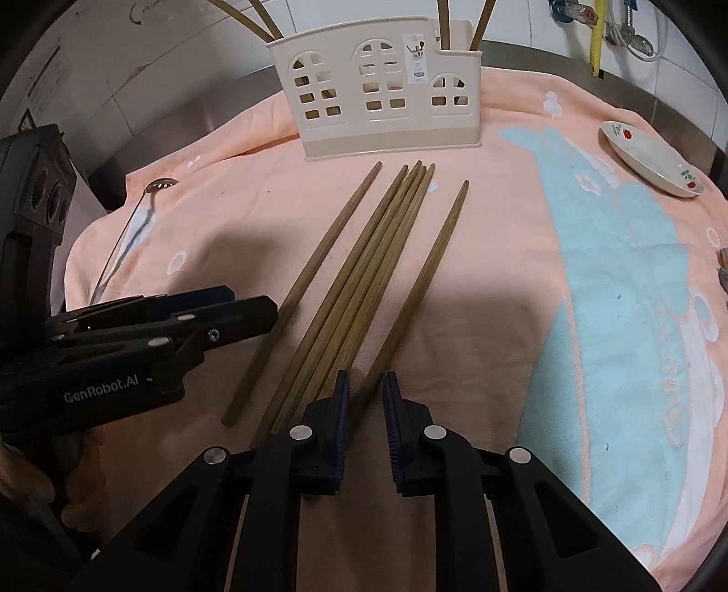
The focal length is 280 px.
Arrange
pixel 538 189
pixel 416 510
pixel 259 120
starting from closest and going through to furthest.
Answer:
pixel 416 510 < pixel 538 189 < pixel 259 120

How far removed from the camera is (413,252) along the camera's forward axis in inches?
6.65

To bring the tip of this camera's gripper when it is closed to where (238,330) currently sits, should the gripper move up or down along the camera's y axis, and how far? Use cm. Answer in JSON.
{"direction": "up", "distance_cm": 2.7}

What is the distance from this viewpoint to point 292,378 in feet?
0.445

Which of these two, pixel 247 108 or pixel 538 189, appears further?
pixel 247 108

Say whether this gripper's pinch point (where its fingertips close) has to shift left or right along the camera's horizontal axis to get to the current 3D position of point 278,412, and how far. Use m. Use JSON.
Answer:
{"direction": "left", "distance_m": 0.043}

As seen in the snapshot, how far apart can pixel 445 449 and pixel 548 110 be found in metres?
0.459

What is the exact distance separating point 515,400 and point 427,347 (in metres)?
0.051

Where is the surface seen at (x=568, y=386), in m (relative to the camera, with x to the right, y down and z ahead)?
(0.101, 0.038, 0.107)

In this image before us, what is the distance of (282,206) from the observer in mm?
223

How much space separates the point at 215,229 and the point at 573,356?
11.37 inches

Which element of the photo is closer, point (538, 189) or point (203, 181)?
point (538, 189)

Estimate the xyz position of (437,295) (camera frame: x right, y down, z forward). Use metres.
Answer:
(0.040, -0.008, 0.149)

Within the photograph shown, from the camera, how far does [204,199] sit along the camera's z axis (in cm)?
27.0

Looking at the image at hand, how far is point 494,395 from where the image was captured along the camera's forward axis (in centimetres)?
11.5

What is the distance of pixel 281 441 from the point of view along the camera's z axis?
70mm

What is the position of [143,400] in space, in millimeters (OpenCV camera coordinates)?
(-66, 27, 62)

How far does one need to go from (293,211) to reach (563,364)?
21.8cm

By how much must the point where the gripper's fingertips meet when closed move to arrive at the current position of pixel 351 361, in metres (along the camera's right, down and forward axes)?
(-0.007, -0.011, 0.007)

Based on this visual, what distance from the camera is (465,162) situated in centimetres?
22.2

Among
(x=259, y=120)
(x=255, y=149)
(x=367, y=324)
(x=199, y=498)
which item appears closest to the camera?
(x=199, y=498)

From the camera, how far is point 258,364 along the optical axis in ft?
0.472

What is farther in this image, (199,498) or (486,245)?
(486,245)

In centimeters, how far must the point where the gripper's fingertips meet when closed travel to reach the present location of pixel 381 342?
2.4

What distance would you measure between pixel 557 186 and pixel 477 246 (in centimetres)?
12.7

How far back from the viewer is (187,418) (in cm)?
13.2

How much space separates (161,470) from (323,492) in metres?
0.131
